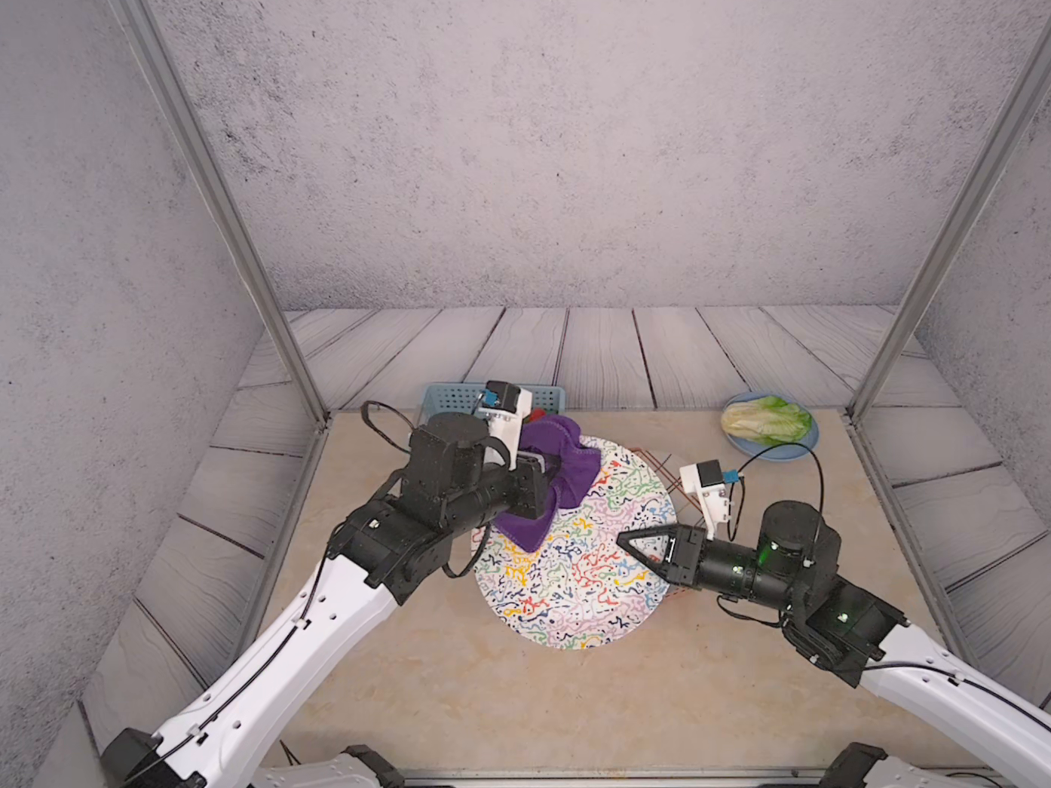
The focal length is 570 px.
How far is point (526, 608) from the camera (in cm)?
67.8
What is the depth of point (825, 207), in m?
0.94
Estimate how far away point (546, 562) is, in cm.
68.6
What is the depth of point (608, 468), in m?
0.69
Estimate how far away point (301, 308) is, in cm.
108.2
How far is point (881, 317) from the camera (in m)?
1.10
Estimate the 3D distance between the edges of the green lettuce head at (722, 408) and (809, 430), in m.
0.18
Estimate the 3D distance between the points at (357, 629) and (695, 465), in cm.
39.3
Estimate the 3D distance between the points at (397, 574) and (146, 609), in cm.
50.2
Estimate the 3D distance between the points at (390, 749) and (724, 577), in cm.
55.1
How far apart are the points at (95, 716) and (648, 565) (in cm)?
66.8
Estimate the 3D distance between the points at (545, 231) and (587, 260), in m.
0.09
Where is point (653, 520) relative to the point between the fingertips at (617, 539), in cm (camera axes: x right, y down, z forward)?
4.3, -2.2, 0.0
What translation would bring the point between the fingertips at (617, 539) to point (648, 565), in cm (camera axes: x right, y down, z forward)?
3.2, 2.4, -3.5
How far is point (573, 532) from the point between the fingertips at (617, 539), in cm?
5.5
